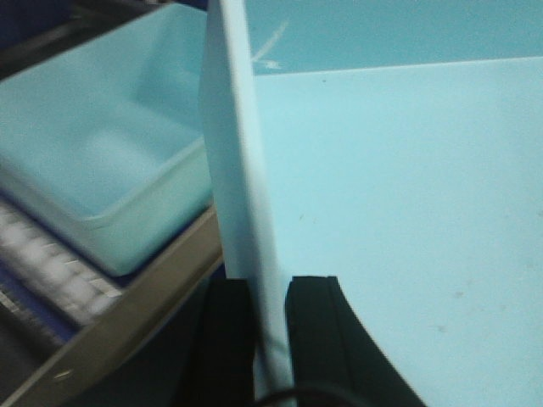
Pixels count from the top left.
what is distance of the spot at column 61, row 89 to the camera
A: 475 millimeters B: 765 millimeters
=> A
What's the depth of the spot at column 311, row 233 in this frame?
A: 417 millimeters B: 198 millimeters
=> B
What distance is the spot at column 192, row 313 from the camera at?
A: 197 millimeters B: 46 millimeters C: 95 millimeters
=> C
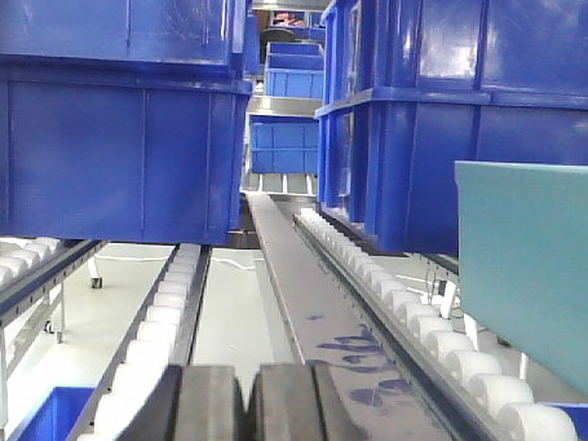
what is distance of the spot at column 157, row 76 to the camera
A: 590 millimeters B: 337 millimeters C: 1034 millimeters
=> A
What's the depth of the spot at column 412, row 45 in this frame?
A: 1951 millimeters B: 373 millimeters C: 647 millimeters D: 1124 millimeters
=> C
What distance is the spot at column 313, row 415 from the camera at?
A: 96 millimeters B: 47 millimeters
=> A
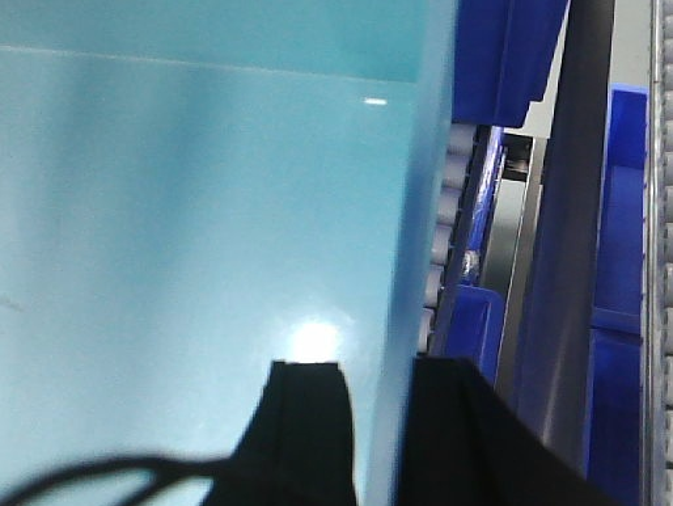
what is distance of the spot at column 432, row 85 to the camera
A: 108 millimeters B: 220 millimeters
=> A
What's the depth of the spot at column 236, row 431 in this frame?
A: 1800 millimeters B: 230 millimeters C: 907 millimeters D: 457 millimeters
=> B
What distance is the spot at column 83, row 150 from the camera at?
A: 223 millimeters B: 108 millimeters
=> A
